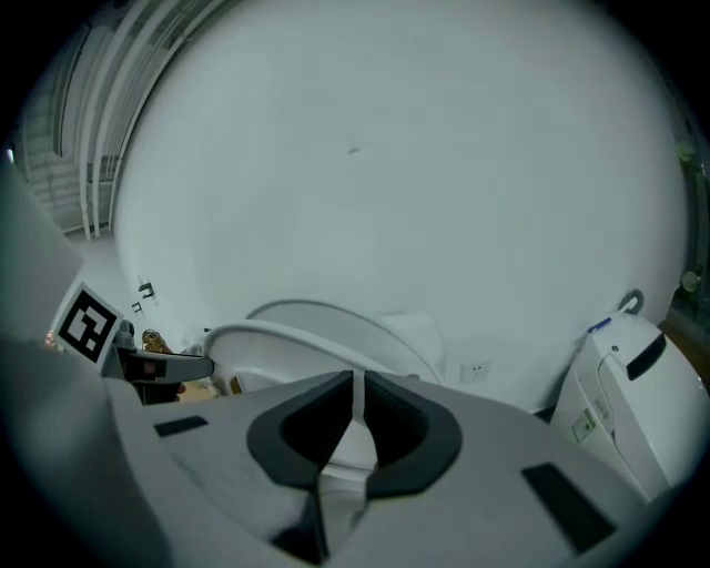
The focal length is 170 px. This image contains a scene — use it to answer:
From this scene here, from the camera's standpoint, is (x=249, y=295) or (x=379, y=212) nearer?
(x=379, y=212)

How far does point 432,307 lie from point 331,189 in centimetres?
34.6

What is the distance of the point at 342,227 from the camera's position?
352 mm

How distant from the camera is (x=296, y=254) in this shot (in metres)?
0.40

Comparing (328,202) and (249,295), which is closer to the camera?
(328,202)

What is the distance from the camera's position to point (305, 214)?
1.186 ft

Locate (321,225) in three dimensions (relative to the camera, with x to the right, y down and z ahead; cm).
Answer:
(-8.2, -13.9, 36.2)

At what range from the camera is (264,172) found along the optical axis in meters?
0.35

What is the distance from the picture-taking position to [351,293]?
0.40 meters

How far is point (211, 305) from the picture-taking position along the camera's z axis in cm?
57.0

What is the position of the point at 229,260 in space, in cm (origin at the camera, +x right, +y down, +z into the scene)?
(-42.1, -8.8, 46.9)

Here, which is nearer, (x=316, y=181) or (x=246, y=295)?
(x=316, y=181)

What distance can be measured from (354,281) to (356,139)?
31.1 centimetres

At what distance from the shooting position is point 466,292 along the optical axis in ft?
1.09

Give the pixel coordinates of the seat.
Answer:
(277, 344)

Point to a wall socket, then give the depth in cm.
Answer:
(474, 369), 39.0 cm

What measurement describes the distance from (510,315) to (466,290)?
0.15 meters

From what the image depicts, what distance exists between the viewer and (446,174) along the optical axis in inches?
10.50

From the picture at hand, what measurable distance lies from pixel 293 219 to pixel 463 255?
39.0 centimetres
